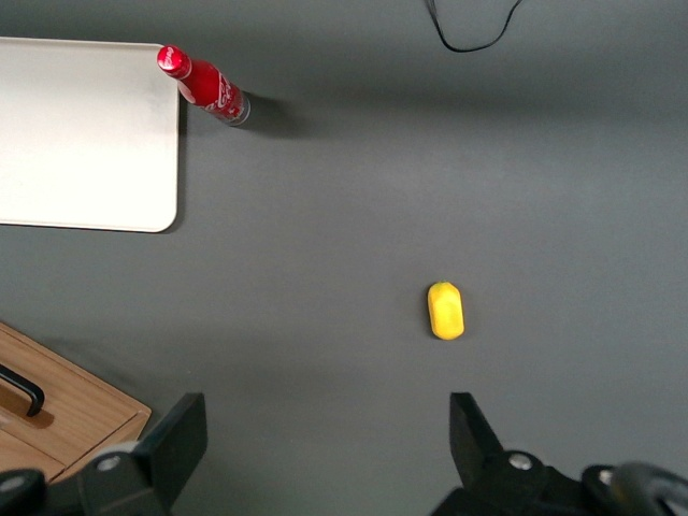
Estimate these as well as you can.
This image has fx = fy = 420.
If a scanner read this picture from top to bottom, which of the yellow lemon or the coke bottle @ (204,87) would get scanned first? the coke bottle
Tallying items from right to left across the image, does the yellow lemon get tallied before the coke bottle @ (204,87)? yes
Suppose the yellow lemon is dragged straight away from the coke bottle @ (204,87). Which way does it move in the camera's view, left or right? right
